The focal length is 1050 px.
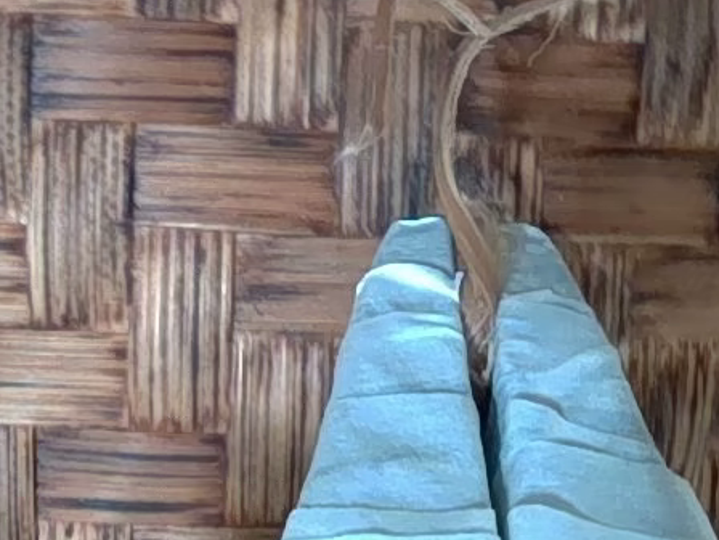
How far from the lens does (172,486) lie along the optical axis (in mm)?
156

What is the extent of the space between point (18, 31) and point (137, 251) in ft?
0.116

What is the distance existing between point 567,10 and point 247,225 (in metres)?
0.056

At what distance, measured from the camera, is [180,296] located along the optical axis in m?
0.152

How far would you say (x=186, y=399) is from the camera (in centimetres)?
15.4

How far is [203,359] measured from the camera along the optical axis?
0.153 metres

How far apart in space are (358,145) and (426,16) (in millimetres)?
21

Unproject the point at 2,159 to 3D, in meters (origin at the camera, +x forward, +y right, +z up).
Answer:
(0.151, -0.051, 0.016)

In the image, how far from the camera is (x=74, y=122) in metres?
0.150

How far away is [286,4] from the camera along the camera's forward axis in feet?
0.491

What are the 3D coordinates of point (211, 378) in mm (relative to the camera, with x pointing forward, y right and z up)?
(154, -22, -16)

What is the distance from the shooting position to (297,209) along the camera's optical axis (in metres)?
0.151

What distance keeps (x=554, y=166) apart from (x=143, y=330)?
0.065 m

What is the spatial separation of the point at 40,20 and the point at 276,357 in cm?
5.9

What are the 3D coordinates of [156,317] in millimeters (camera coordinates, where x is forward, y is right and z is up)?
(153, -30, -7)

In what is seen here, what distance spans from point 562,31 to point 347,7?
31mm

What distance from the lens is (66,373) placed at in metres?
0.154

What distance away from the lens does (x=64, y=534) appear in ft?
0.515
